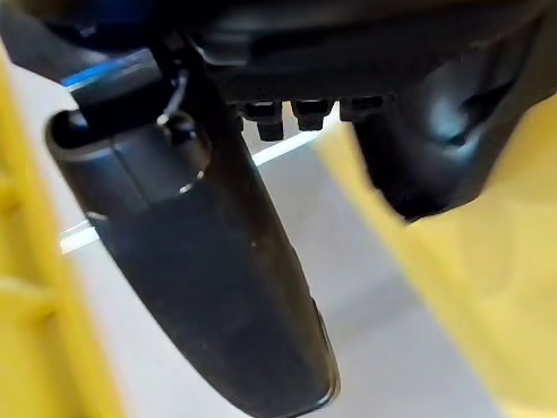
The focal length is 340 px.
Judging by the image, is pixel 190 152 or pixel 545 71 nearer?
pixel 190 152

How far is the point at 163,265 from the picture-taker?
58mm

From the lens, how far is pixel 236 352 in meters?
0.069

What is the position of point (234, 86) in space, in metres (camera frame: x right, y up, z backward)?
(-0.008, 0.022, -0.061)

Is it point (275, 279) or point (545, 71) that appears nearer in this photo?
point (275, 279)

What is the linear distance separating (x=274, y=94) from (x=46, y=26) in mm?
36

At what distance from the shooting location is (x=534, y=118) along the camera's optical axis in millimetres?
183

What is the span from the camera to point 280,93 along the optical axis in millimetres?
65

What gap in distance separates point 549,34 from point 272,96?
5.39 inches

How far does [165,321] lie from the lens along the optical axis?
6.4cm

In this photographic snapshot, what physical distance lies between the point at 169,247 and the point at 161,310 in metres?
0.014

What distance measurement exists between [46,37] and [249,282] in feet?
0.158

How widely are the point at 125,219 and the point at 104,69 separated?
22 mm

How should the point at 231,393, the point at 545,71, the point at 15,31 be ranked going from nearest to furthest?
the point at 15,31, the point at 231,393, the point at 545,71

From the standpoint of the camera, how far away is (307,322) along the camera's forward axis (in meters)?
0.075

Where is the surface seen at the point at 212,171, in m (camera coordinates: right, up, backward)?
(-0.010, 0.006, -0.054)

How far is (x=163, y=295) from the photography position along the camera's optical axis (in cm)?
6.1

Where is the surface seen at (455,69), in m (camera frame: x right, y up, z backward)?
(0.090, 0.070, -0.176)

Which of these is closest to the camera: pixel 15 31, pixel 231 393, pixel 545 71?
pixel 15 31

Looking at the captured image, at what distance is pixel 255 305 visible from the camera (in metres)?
0.065

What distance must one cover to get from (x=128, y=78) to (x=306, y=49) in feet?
0.089

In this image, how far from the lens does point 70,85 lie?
0.052 metres
